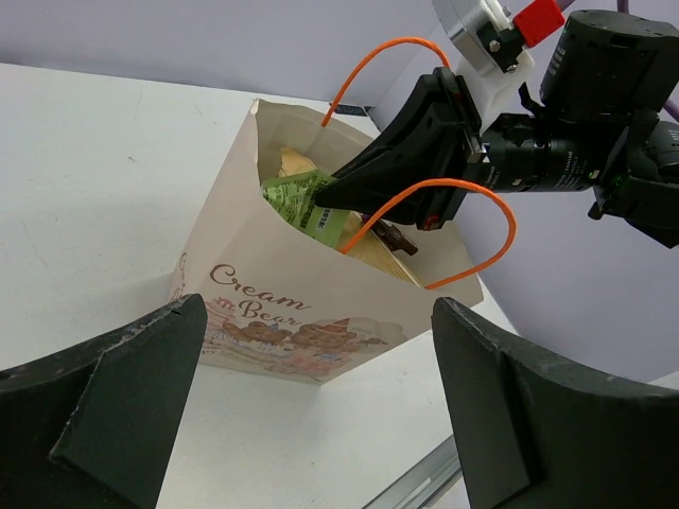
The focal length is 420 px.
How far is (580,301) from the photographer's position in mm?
783

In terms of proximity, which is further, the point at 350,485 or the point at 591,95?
the point at 350,485

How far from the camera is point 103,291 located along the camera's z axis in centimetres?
45.7

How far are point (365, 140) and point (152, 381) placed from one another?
333mm

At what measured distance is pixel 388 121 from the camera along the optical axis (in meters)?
1.03

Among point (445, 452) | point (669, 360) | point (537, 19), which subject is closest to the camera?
point (537, 19)

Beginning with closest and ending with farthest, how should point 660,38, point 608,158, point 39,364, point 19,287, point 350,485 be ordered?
point 39,364 → point 660,38 → point 608,158 → point 19,287 → point 350,485

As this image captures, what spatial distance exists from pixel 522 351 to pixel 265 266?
24.2 cm

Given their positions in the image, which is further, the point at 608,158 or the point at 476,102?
the point at 608,158

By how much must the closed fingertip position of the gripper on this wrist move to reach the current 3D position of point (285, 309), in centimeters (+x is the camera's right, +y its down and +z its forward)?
(-3.4, 2.7, 21.3)

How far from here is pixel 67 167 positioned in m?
0.52

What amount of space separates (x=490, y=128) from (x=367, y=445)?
406 mm

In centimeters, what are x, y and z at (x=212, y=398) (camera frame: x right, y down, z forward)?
(-13.0, 15.3, 45.6)

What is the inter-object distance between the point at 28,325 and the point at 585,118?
0.51m

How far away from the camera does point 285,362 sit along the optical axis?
0.46 metres

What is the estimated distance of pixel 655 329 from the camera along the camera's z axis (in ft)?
2.32

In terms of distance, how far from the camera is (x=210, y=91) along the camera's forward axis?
74.4 centimetres

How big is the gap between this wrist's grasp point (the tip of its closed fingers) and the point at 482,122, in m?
0.18

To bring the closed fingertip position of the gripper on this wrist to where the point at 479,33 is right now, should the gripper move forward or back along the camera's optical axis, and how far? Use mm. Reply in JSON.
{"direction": "forward", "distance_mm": 66}

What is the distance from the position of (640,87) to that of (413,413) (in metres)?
0.47

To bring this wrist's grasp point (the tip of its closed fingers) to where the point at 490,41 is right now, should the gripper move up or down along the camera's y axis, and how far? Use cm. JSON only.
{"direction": "up", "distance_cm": 13.0}

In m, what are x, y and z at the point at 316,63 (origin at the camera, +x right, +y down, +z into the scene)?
(-0.030, -0.396, 0.839)

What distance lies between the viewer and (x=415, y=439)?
1.845 feet

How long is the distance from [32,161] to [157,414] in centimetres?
52.2

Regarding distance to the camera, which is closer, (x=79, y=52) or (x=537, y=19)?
(x=537, y=19)

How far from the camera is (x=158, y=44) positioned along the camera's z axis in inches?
25.70

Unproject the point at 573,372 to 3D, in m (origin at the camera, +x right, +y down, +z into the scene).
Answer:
(0.046, 0.022, 0.079)
